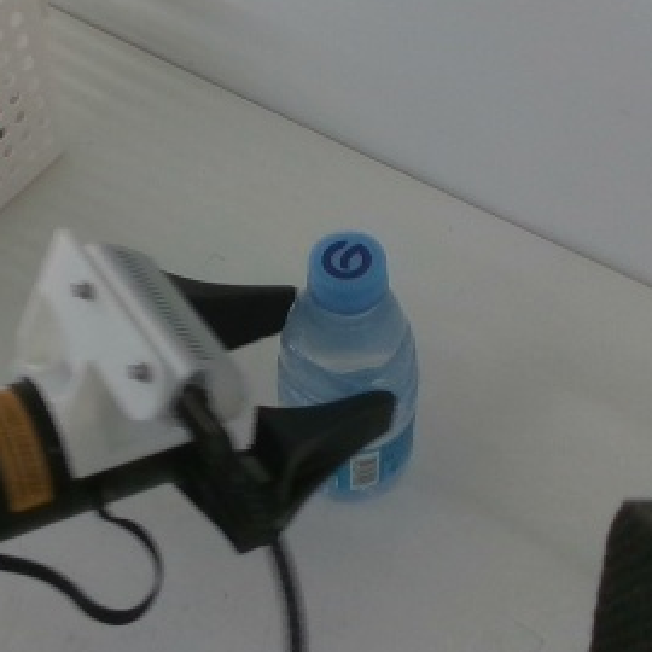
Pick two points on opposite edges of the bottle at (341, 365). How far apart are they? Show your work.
Physical span: about 5.7 cm
Endpoints: (278, 365), (416, 365)
Span in pixels = 416 - 278 = 138 px
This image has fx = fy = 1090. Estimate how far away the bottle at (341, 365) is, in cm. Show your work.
Distance from the camera = focal length * physical span / span in pixels = 1090 * 5.7 / 138 = 45.0 cm
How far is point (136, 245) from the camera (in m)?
0.65
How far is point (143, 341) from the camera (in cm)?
35.2
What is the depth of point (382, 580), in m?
0.52
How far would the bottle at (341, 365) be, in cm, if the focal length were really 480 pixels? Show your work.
Distance from the camera = focal length * physical span / span in pixels = 480 * 5.7 / 138 = 19.8 cm
